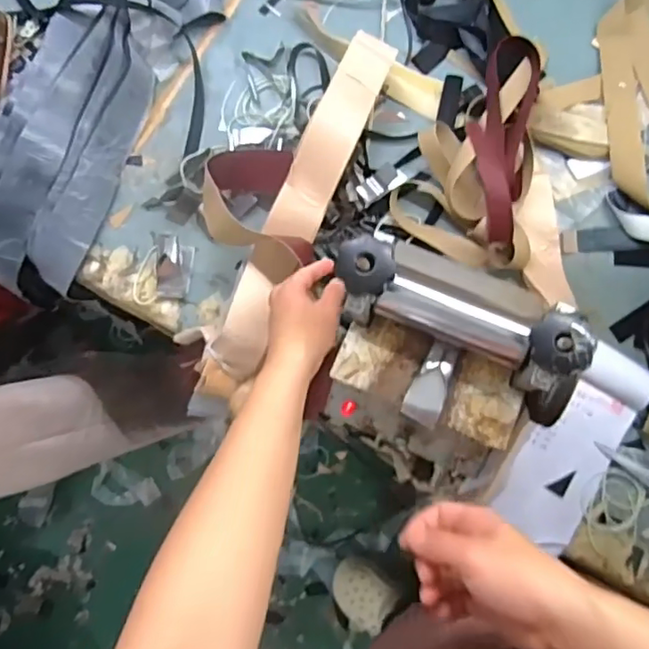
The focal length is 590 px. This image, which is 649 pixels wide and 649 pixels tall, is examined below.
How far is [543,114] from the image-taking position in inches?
25.74

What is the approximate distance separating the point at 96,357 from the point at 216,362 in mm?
830

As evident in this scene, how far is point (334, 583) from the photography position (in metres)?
1.298

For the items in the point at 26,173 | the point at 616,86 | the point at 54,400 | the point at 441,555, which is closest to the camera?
the point at 441,555

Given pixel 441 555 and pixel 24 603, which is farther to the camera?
pixel 24 603

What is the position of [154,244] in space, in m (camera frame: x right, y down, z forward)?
(-0.206, -0.103, 0.755)

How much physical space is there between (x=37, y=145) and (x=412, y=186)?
1.476 feet

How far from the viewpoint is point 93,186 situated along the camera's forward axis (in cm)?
74.7

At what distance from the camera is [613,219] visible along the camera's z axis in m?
0.670

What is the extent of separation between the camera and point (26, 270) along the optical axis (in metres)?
0.812

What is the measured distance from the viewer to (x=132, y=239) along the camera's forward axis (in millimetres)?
763

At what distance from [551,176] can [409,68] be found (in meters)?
0.236

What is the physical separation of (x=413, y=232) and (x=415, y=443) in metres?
0.253

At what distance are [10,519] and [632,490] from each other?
1285mm

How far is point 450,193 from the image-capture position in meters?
0.674

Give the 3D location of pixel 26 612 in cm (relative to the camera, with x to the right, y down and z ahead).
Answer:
(-59.0, 56.7, 138.2)

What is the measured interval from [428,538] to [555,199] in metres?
0.451

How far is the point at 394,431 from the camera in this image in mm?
592

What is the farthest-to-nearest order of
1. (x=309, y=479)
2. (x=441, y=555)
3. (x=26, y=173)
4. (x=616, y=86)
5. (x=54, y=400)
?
1. (x=309, y=479)
2. (x=54, y=400)
3. (x=26, y=173)
4. (x=616, y=86)
5. (x=441, y=555)

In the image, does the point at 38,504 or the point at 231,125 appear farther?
the point at 38,504

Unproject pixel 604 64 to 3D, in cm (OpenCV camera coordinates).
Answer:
(35.8, -33.2, 68.0)

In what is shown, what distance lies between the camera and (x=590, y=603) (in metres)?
0.349

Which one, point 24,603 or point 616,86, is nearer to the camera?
point 616,86
